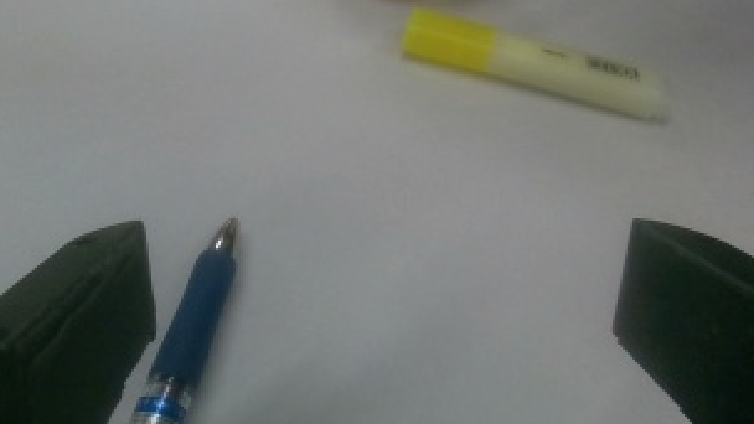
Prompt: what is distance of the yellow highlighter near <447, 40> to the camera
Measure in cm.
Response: 24.2 centimetres

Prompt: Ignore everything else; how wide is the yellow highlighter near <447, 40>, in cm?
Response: 1.9 centimetres

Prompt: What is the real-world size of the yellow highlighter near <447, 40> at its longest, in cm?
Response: 11.5 centimetres

